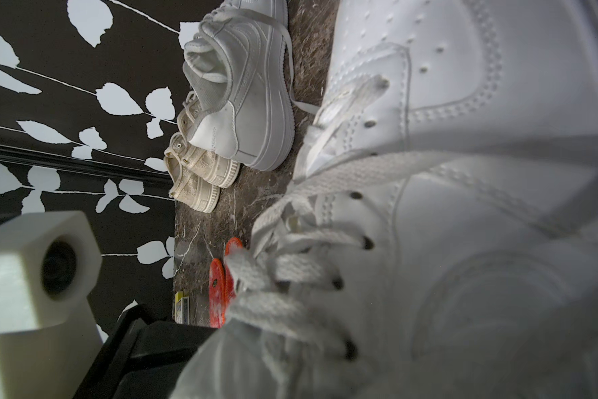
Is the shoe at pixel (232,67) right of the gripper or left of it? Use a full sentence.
To grasp the shoe at pixel (232,67), the jaws have to slide left.

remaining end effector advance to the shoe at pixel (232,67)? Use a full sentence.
Measured along the approach axis, the fingertips are short of the shoe at pixel (232,67) by 20.3 centimetres.

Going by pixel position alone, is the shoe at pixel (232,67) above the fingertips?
Yes.

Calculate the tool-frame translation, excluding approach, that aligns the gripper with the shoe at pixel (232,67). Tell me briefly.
It's 4.8 centimetres left and 10.0 centimetres up.

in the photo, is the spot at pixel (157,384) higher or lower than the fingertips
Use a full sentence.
The spot at pixel (157,384) is lower in the photo.

